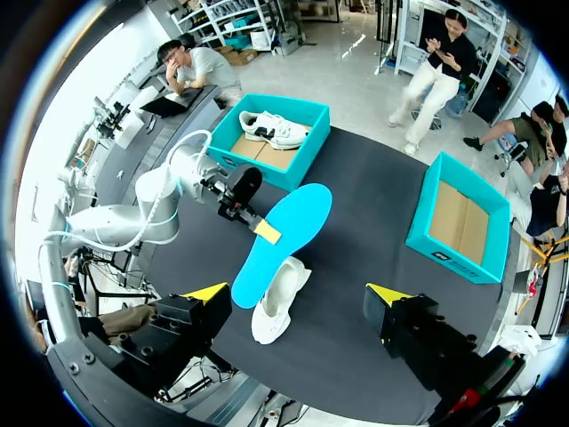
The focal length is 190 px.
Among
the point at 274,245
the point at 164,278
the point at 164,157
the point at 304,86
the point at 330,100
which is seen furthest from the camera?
the point at 304,86

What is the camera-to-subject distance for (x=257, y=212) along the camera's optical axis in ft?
2.064

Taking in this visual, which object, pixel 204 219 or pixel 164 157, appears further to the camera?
pixel 164 157

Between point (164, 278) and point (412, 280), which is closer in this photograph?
point (412, 280)

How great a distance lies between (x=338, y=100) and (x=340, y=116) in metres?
0.275

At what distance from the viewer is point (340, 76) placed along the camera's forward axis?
6.118 feet

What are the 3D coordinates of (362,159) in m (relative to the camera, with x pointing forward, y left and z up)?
(0.616, -0.228, 0.211)

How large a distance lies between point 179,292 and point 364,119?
78.97 inches

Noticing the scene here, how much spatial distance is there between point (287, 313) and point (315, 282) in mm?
125

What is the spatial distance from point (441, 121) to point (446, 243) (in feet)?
6.395

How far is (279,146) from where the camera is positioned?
0.657m

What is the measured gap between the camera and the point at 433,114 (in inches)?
40.30

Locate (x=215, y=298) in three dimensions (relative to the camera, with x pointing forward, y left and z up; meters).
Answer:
(0.081, 0.041, -0.040)

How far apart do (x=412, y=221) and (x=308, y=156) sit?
402 millimetres

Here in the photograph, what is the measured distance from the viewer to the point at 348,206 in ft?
1.904

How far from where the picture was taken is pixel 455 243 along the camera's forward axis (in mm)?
474

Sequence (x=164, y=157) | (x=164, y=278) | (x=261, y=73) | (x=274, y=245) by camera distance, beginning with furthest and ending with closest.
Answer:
(x=261, y=73) > (x=164, y=157) > (x=164, y=278) > (x=274, y=245)

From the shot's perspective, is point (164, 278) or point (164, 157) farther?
point (164, 157)

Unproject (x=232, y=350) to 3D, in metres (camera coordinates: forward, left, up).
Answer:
(0.509, 0.232, -0.461)

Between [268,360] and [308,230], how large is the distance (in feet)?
1.631

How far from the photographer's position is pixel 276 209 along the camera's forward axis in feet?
1.063

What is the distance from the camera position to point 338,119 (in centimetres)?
165.4

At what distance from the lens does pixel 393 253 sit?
1.690 ft
